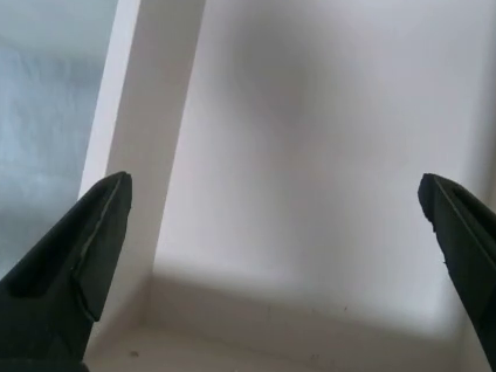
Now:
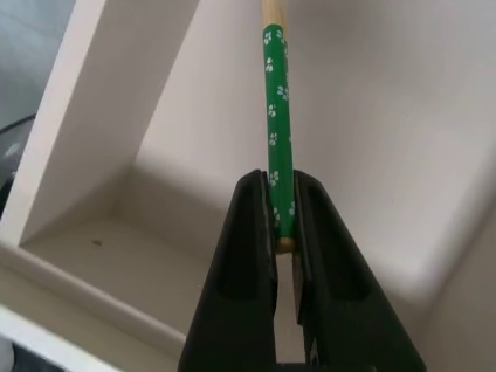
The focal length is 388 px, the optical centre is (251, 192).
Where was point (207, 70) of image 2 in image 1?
[201, 175]
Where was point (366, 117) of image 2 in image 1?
[347, 182]
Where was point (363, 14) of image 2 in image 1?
[320, 101]
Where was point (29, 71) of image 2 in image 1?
[38, 207]
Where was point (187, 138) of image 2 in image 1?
[196, 237]
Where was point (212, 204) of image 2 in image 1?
[231, 291]
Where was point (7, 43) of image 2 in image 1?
[15, 187]
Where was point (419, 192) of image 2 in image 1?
[412, 236]
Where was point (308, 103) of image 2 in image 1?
[294, 182]
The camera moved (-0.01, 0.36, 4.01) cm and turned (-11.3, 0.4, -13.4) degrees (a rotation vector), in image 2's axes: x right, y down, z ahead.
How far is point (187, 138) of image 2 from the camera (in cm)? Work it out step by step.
In image 1: (196, 237)
Lens distortion: small
Without the rotation = (196, 237) rotated by (11.3, -0.4, 13.4) degrees = (193, 147)
Disparity in y = 147 - 138 = 9 px, too small to triangulate
Estimated depth ≈ 37.1 cm
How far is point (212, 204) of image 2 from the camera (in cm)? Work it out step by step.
In image 1: (231, 291)
Lens distortion: small
Without the rotation = (231, 291) rotated by (11.3, -0.4, 13.4) degrees = (216, 206)
Disparity in x = 216 - 212 = 4 px, too small to triangulate
Estimated depth ≈ 37.9 cm
